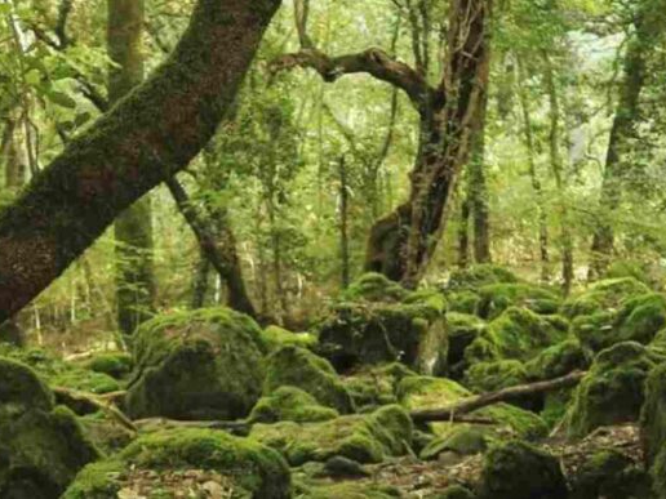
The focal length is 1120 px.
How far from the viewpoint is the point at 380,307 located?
428 inches

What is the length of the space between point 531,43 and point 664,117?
2380mm

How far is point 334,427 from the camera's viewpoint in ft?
25.2

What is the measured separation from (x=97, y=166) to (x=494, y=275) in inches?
441

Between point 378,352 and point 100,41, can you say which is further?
point 100,41

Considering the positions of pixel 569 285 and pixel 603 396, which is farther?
pixel 569 285

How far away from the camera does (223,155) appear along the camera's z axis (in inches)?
518

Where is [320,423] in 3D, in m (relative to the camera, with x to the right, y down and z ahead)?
(-0.09, 1.24, 7.96)

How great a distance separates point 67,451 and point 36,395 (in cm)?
37

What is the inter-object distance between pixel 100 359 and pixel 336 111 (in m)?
10.9

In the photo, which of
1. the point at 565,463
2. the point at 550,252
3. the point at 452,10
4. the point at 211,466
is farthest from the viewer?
the point at 550,252

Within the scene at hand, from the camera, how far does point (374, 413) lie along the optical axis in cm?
808

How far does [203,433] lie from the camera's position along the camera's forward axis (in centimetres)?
496

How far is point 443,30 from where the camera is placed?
559 inches

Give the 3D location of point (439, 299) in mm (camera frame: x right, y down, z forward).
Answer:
(1092, 516, 11475)

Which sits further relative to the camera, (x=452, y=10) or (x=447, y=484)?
(x=452, y=10)

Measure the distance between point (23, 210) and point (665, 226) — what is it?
12.7 m

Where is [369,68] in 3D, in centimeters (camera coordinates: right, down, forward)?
(43, -213, 1316)

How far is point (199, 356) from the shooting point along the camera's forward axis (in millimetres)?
8751

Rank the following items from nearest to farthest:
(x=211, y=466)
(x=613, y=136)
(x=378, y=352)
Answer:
(x=211, y=466)
(x=378, y=352)
(x=613, y=136)

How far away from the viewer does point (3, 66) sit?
3.73 meters

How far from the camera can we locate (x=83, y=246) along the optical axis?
3.82 m

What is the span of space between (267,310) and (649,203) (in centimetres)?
549
